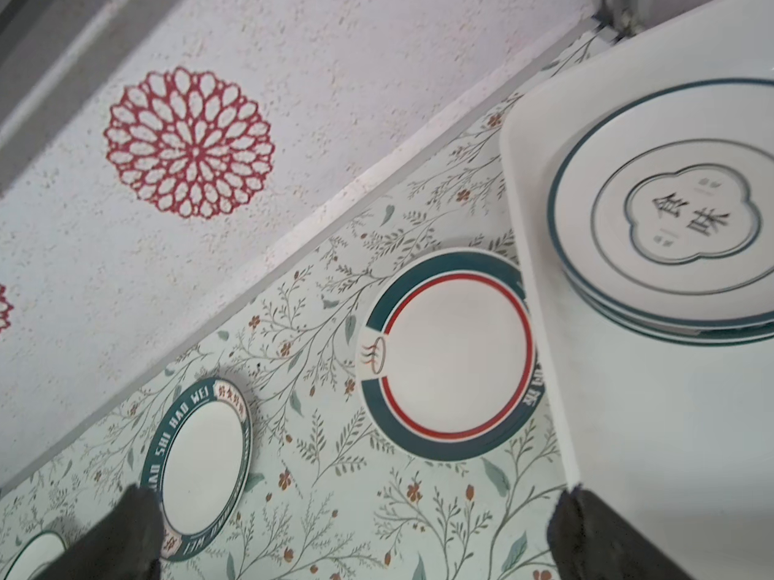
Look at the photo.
the glossy round teal-rimmed plate @ (x=449, y=372) camera depth (centimetres) = 37.1
the glossy round teal-rimmed plate @ (x=449, y=372) left or right of hand = right
